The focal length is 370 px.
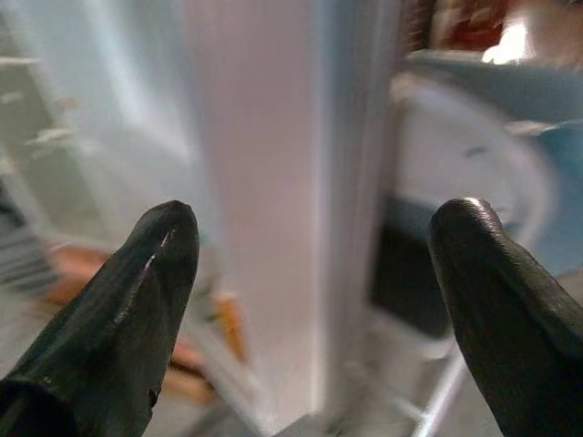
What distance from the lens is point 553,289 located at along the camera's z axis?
2.55 inches

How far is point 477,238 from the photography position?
7.9cm

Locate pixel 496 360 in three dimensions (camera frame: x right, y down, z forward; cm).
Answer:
(4.0, 2.8, 7.0)

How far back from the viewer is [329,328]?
13.48 inches

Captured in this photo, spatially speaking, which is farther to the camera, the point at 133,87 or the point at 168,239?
the point at 133,87

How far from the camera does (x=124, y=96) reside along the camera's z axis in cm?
46.1

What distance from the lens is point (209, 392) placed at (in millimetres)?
864

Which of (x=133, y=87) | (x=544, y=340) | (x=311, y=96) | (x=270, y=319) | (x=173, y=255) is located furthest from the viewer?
(x=133, y=87)

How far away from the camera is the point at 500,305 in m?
0.068

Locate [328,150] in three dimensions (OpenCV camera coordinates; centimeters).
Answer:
(2.5, -4.0, 23.1)

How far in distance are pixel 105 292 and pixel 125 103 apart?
0.468m

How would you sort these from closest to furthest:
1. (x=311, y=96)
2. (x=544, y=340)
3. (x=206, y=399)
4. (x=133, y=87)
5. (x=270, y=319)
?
(x=544, y=340) < (x=311, y=96) < (x=270, y=319) < (x=133, y=87) < (x=206, y=399)

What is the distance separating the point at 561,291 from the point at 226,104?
0.546 feet

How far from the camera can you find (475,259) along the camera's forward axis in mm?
77

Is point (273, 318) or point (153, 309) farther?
point (273, 318)

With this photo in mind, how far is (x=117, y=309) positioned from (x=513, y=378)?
72 millimetres

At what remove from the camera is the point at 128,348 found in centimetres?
6.3

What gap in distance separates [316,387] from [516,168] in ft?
0.995

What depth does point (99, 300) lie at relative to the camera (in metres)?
0.062

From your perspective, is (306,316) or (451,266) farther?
(306,316)

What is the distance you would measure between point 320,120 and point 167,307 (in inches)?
6.53

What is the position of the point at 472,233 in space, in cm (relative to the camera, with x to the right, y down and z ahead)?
(4.1, 0.4, 8.1)
